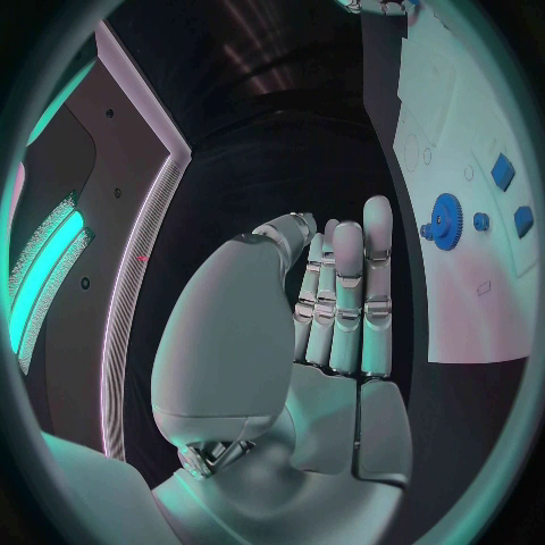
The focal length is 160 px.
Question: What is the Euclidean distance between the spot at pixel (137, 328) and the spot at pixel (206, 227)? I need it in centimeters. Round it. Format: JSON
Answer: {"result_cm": 106}

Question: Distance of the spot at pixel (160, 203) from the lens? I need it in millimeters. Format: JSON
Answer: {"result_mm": 1356}

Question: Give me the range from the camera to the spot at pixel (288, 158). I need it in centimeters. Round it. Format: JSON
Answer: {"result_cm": 93}

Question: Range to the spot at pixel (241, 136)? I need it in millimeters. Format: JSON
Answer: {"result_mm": 1236}

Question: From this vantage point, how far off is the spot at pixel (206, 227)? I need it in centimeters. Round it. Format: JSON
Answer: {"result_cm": 104}

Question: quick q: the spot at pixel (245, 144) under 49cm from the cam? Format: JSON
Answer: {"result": false}

